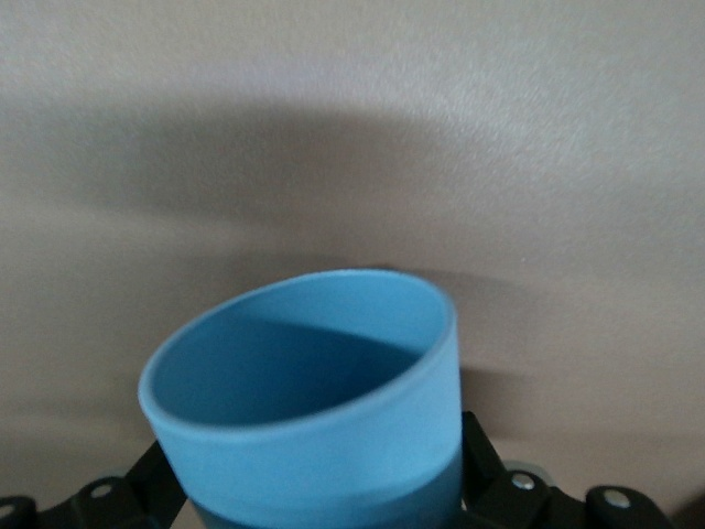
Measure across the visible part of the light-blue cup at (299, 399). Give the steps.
Real size ≈ 7.8 cm
Edge pixels: (140, 399), (459, 399)
Size in the image = 459 - 140 = 319 px
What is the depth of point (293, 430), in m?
0.082
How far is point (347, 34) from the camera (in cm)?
11.8
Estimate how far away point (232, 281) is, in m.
0.141
